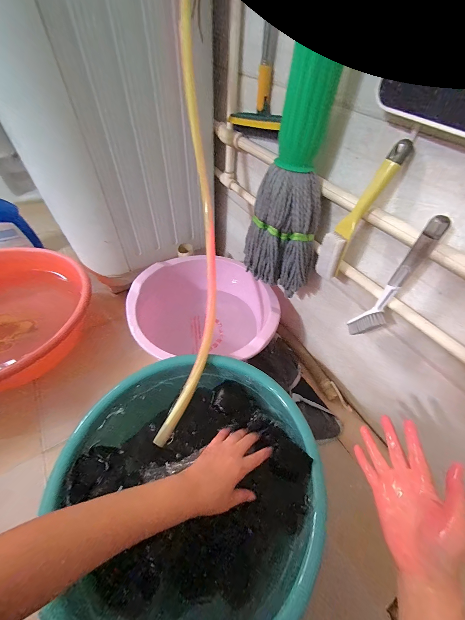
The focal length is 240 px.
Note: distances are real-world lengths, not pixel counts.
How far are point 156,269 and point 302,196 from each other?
45.5cm

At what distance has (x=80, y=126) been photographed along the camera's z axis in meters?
0.495

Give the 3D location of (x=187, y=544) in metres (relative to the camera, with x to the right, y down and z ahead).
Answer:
(-0.063, 0.337, 0.359)

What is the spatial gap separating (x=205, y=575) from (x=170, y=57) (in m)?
0.894

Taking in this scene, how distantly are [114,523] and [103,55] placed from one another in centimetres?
71.8

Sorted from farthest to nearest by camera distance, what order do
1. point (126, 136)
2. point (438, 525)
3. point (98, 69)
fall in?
point (126, 136) → point (98, 69) → point (438, 525)

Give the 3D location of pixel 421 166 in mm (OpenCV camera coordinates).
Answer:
(267, -203, 324)

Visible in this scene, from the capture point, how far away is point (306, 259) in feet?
1.635

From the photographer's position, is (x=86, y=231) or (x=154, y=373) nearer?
(x=154, y=373)

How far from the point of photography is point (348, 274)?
46.7cm

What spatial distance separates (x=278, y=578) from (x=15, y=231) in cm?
119.9

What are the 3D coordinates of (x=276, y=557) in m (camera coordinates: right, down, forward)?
(0.065, 0.357, 0.354)

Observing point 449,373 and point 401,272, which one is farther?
point 449,373

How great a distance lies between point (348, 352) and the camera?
1.956 ft

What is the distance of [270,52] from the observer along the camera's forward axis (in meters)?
0.448

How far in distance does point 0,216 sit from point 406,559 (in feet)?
4.326

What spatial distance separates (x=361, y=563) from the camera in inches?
18.50

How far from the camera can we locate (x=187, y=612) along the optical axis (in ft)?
1.057

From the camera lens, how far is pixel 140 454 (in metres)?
0.434

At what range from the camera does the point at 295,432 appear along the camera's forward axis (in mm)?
446

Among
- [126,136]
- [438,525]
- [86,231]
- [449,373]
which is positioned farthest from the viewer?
[86,231]

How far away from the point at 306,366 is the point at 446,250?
1.593ft

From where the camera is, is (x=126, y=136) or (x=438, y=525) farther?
(x=126, y=136)
